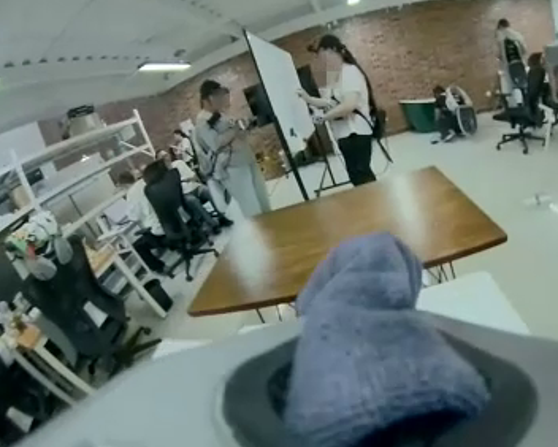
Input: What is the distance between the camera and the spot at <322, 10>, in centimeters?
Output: 327.4
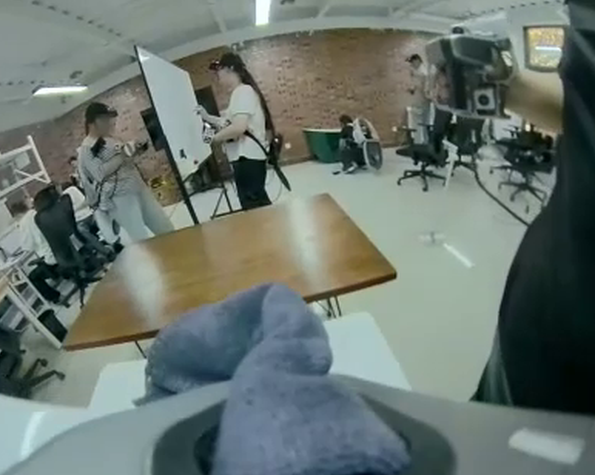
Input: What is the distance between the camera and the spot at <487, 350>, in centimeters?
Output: 92.7
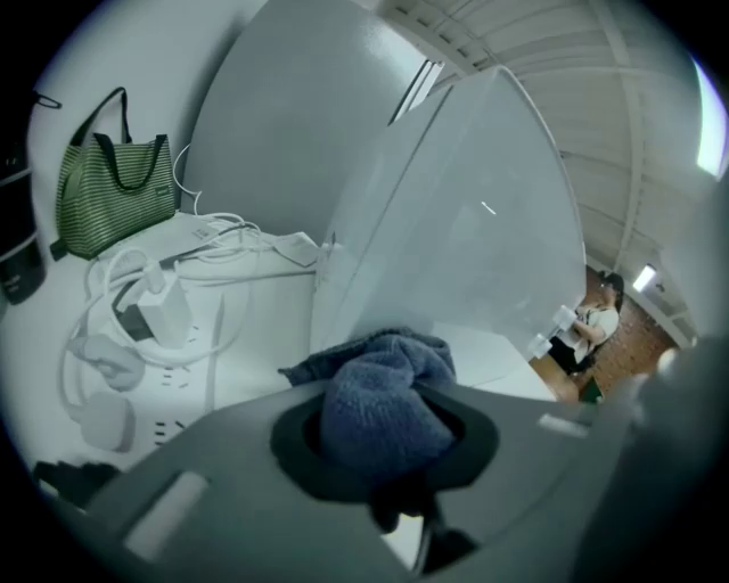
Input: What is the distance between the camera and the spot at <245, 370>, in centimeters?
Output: 13.8
